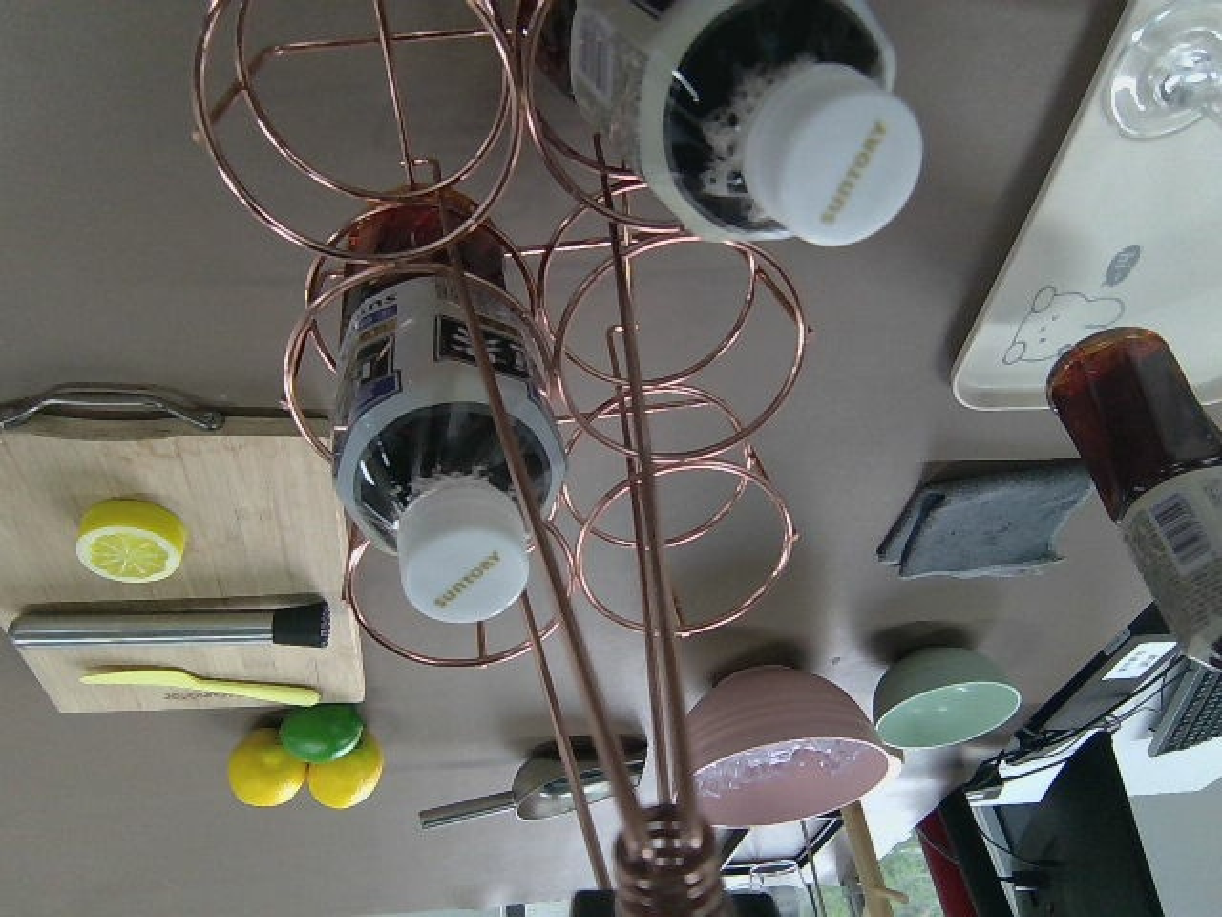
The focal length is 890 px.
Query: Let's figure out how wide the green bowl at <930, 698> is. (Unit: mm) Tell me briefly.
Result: Maybe 130 millimetres.
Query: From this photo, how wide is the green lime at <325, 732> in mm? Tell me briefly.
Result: Something like 68 millimetres.
